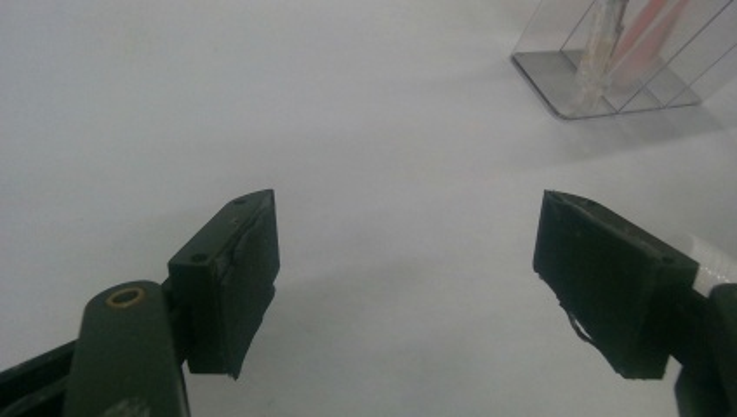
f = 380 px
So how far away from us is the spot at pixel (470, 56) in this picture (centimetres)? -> Its depth is about 22.6 centimetres.
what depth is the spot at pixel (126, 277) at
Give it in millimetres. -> About 117 millimetres.
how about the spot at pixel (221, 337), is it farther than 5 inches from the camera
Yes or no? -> no
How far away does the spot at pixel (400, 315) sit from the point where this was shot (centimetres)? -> I'd estimate 12.8 centimetres.
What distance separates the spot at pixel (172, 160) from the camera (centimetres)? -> Estimated at 14.4 centimetres.
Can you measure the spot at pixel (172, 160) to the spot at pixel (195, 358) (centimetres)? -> Looks like 9.9 centimetres.
